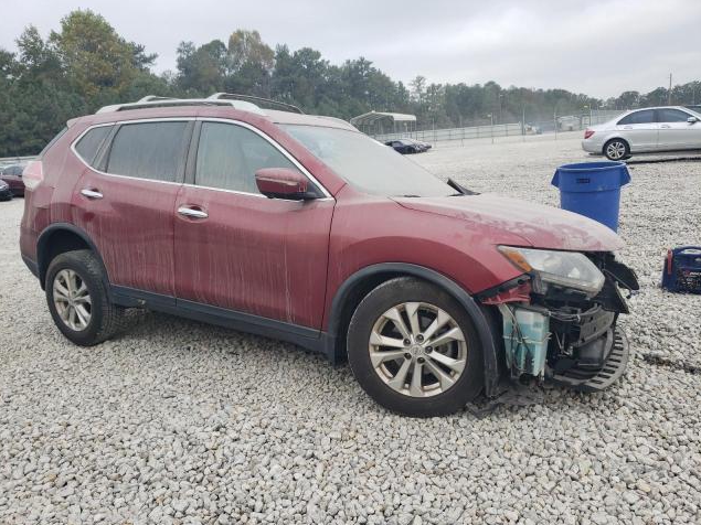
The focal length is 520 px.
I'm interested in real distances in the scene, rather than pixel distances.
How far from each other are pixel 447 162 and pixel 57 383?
21833 mm

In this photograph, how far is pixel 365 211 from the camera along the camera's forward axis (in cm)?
288

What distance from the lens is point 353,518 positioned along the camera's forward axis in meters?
2.19

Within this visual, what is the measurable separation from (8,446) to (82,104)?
6689cm

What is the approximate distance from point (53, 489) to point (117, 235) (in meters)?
1.85

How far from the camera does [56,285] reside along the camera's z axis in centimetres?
412

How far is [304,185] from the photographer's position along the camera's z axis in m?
2.96

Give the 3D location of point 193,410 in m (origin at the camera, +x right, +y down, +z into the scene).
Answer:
(-0.93, 0.88, 3.08)

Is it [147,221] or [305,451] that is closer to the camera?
[305,451]

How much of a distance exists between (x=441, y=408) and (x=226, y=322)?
1491 millimetres

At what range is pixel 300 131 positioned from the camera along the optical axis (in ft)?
11.3

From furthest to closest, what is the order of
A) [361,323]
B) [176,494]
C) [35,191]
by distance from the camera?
[35,191]
[361,323]
[176,494]

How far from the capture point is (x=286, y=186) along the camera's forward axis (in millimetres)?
2906

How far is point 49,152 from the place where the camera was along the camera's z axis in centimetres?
425

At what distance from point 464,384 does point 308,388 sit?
3.46ft

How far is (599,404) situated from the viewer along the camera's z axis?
2900 mm

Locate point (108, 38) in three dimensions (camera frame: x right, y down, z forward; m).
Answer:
(-36.36, -33.78, 78.27)

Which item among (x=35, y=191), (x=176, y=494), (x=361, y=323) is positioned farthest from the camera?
(x=35, y=191)

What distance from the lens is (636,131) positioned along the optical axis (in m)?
14.5

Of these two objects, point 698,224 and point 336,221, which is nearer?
point 336,221

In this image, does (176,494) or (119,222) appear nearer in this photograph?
(176,494)

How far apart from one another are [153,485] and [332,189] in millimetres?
1781

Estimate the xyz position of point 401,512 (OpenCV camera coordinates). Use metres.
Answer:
(0.22, 1.06, 2.21)
